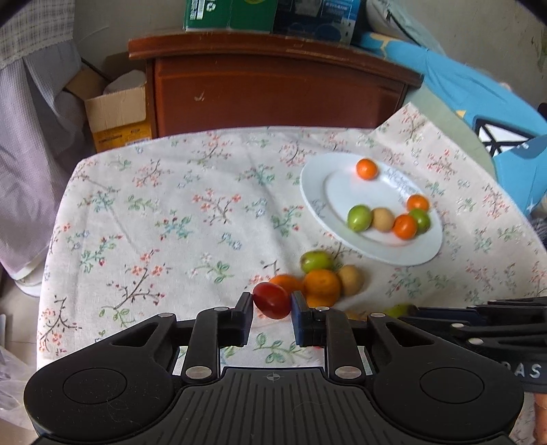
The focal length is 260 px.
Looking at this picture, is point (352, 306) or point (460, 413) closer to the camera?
point (460, 413)

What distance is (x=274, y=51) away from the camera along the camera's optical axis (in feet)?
0.910

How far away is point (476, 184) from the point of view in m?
0.313

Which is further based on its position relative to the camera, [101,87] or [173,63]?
[101,87]

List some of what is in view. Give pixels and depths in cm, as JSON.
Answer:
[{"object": "floral tablecloth", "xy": [164, 212], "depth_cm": 26.0}, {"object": "cardboard box", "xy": [118, 115], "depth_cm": 37.8}, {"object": "worn wooden cabinet", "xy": [274, 89], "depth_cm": 33.8}]

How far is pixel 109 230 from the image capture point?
9.11 inches

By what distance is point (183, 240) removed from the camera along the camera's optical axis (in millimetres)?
241

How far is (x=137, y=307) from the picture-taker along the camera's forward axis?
18.7 cm

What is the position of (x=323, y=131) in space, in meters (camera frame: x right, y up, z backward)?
(0.087, 0.188, -0.423)

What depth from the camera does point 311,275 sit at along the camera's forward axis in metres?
0.207

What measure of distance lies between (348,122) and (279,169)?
19.9 cm

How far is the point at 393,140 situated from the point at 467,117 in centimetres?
16.3

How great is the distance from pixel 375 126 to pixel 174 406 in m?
0.530

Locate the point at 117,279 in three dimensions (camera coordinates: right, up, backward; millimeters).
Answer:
(-143, -39, -199)

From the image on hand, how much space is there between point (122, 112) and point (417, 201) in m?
0.520

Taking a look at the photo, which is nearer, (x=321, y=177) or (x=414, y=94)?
(x=321, y=177)

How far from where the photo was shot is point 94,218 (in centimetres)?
23.7

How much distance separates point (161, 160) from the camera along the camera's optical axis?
0.316m
